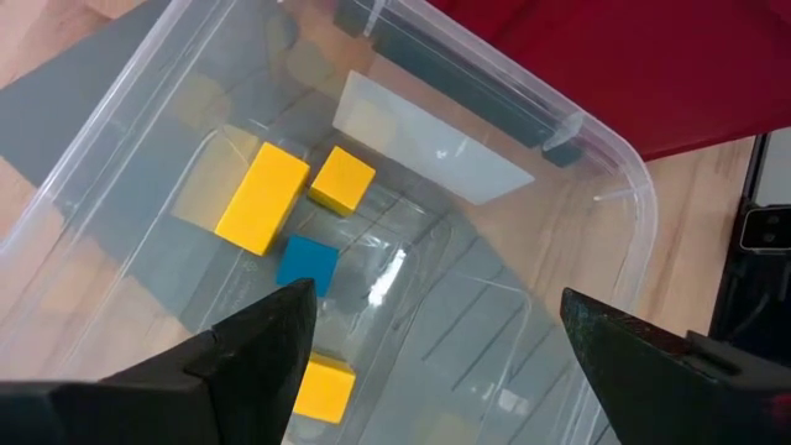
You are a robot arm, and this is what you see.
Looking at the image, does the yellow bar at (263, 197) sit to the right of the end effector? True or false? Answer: false
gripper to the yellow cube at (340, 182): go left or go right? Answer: left
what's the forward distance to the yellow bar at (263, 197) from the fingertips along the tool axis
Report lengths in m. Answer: 0.128
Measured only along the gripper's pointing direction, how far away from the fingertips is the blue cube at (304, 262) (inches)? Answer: 5.3
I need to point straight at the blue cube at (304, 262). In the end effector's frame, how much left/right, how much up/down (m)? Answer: 0.070 left, 0.053 down
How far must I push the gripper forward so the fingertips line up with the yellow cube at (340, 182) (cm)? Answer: 14.6
